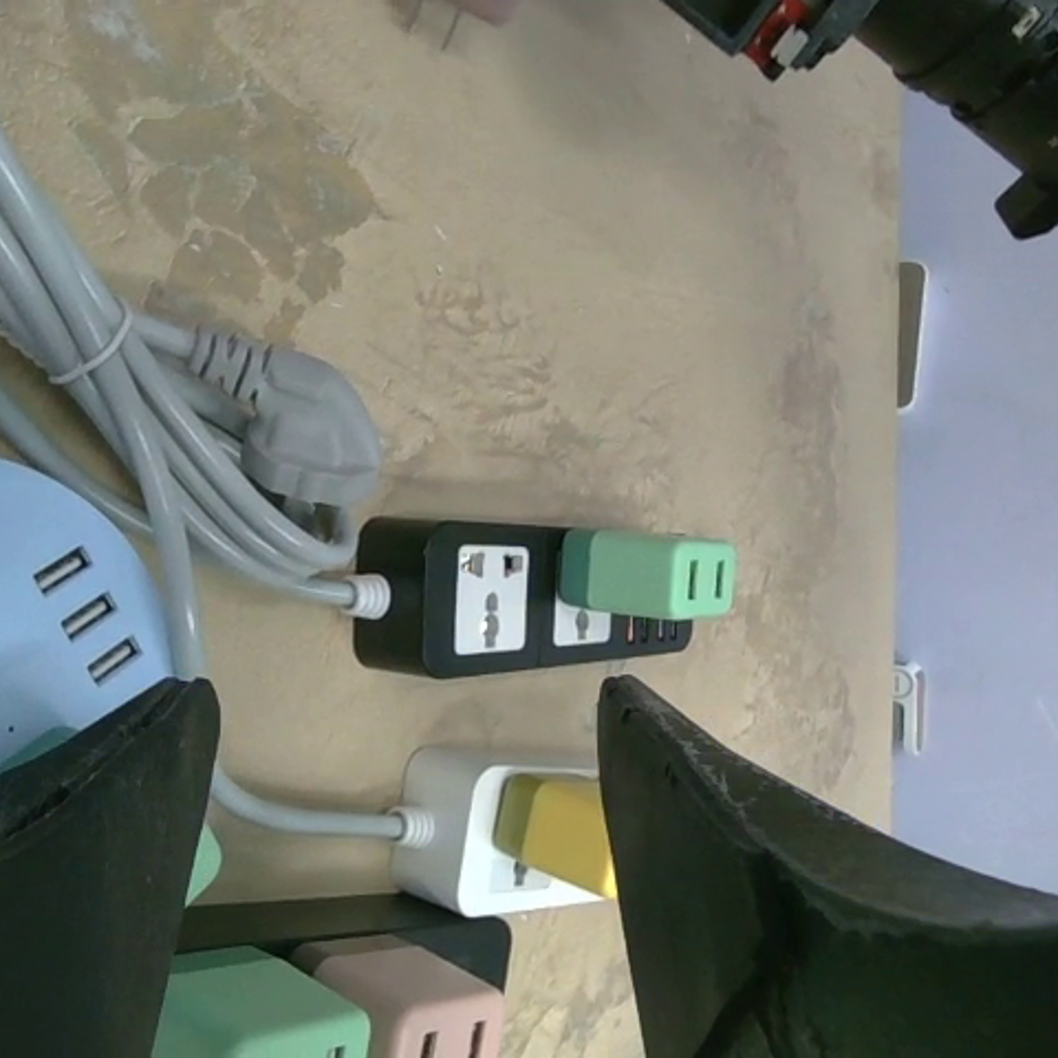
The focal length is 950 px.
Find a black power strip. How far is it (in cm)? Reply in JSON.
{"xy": [474, 622], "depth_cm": 29.7}
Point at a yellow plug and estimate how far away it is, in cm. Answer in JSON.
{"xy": [552, 825], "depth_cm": 29.1}
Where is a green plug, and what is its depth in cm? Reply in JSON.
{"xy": [635, 574], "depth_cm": 30.2}
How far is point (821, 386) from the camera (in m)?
0.561
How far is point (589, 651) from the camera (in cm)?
34.1
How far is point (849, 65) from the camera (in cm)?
58.2
